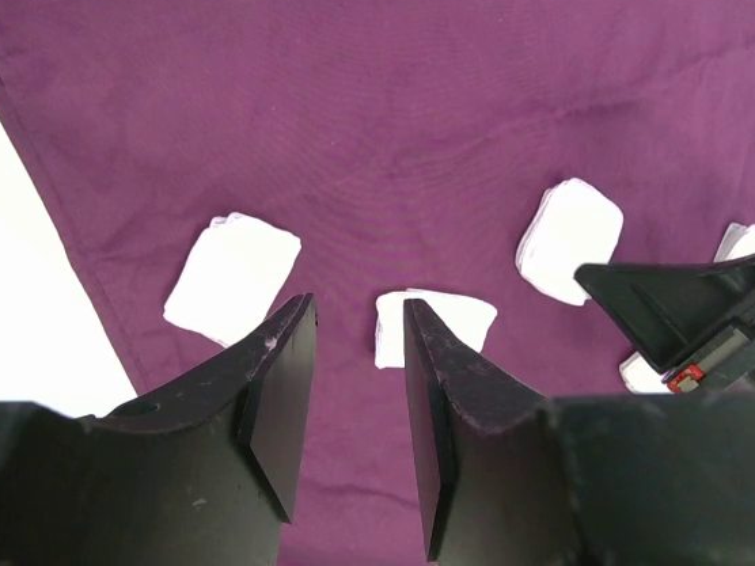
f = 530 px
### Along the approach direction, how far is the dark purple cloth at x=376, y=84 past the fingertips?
19.3 cm

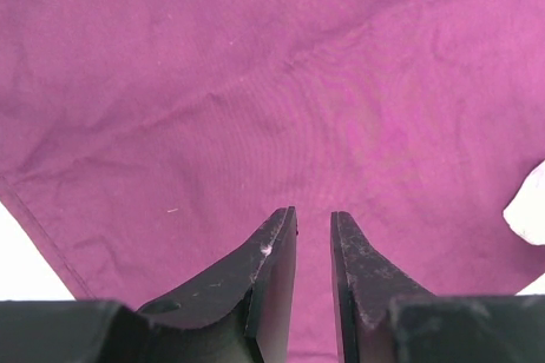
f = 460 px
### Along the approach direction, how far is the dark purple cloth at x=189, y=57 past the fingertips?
15.4 cm

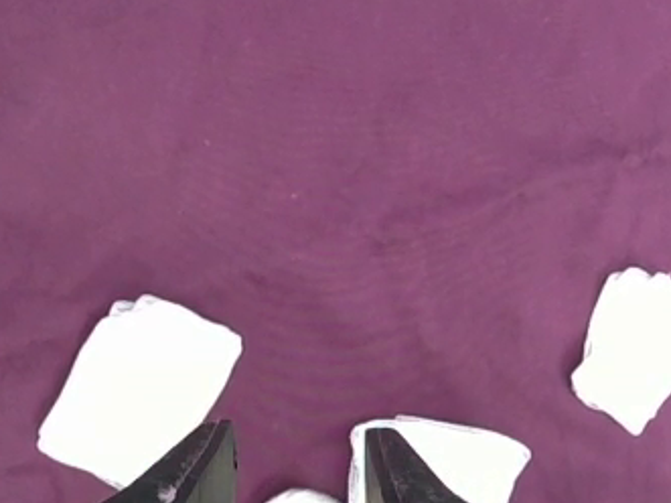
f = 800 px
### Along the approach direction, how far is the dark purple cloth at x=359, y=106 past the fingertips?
19.4 cm

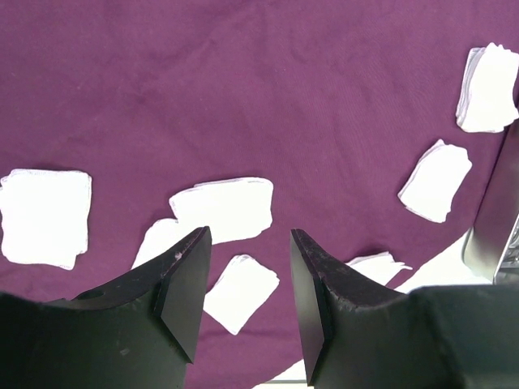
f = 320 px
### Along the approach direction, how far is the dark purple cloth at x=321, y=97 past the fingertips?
14.9 cm

